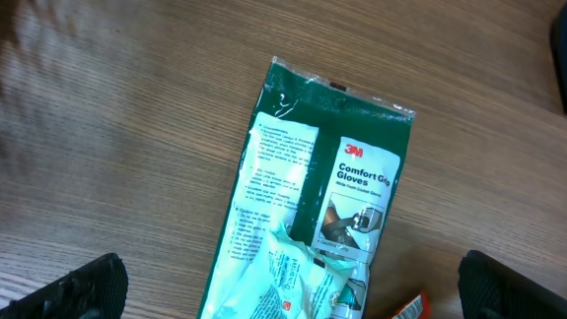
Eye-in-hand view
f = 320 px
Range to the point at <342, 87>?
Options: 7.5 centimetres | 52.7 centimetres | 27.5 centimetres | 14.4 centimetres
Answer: 27.5 centimetres
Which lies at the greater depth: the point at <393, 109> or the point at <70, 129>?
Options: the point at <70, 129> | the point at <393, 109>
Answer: the point at <393, 109>
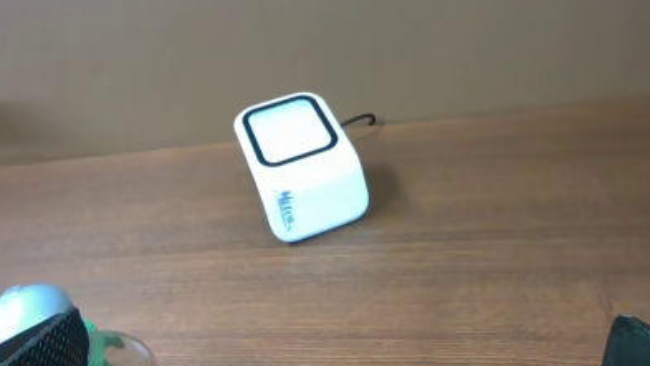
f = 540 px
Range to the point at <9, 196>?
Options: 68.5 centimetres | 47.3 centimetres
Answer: 68.5 centimetres
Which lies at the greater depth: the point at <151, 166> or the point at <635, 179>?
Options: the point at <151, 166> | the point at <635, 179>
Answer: the point at <151, 166>
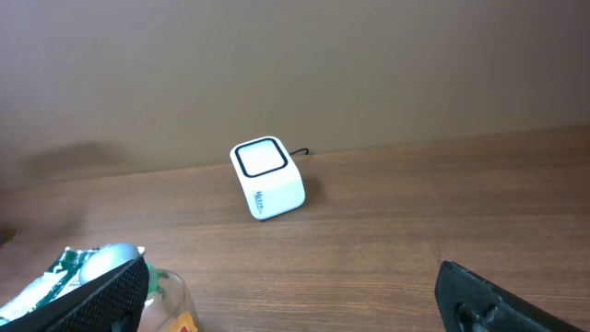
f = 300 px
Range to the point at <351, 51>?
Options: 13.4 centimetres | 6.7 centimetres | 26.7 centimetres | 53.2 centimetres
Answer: 53.2 centimetres
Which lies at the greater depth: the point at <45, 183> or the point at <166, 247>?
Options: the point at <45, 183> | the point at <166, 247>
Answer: the point at <45, 183>
